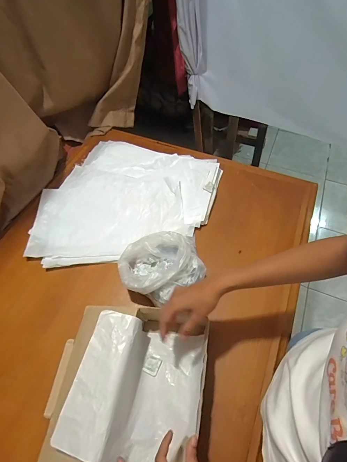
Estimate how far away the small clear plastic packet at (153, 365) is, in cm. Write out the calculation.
Opposite edges: (156, 355), (148, 374)
Real size ≈ 4.3 cm
Apparent size = √((156 - 148)² + (374 - 355)²) = 21 px
Focal length ≈ 270 px
Depth = focal length · real size / apparent size = 270 · 4.3 / 21 = 55.3 cm
